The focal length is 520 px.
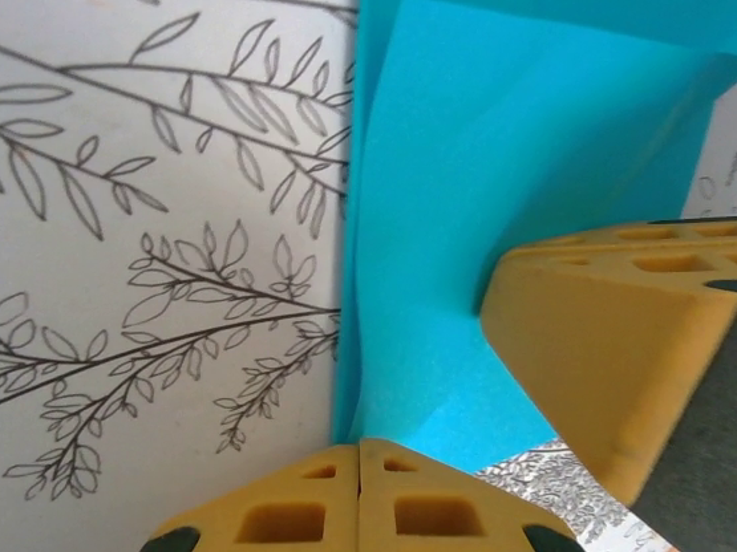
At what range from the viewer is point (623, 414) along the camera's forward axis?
77 mm

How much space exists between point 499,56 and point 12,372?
82mm

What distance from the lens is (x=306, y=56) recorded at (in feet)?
0.224

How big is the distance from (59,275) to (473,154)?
0.064 meters

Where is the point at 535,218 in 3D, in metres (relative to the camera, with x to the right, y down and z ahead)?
(0.033, -0.011, 0.103)

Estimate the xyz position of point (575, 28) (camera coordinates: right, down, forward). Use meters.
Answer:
(0.035, -0.042, 0.089)

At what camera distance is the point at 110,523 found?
0.077 meters

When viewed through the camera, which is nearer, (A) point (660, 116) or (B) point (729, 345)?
(B) point (729, 345)

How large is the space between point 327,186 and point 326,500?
0.144 ft

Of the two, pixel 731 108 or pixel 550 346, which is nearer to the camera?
pixel 550 346

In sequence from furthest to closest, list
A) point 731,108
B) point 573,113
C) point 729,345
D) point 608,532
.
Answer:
point 608,532 > point 731,108 > point 573,113 > point 729,345

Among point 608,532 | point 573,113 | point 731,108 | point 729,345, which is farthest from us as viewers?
point 608,532

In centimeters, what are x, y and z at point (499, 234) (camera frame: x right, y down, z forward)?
(2.5, -0.8, 9.9)

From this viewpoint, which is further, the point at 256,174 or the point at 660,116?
the point at 660,116

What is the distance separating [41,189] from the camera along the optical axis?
57 mm

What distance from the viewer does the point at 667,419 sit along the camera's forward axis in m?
0.074

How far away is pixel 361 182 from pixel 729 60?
9.5 cm

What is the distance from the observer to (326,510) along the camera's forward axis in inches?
2.69

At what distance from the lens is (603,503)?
0.172 meters

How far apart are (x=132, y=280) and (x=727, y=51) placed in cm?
12.9

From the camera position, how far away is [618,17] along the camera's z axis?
0.094 metres

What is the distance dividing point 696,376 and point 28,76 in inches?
3.49

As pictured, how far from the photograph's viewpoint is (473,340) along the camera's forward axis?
0.107 meters
